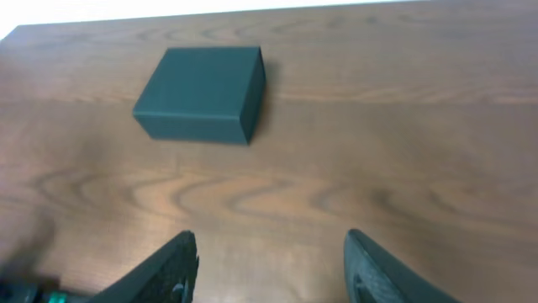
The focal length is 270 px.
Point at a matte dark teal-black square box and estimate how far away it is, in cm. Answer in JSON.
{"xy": [198, 104], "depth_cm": 46.2}
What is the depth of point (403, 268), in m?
0.065
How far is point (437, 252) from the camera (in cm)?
36.3
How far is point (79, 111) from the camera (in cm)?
62.2
